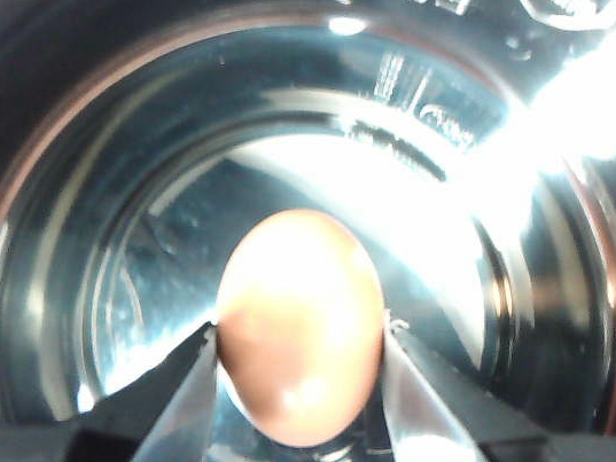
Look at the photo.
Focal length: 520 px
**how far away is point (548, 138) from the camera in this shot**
13.3 centimeters

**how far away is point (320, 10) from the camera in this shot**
13.7 centimeters

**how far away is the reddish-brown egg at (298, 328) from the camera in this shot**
11.8 centimeters

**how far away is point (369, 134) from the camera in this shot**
17.0 centimeters

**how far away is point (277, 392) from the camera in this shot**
11.8 centimeters

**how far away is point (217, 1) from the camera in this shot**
13.4 centimeters

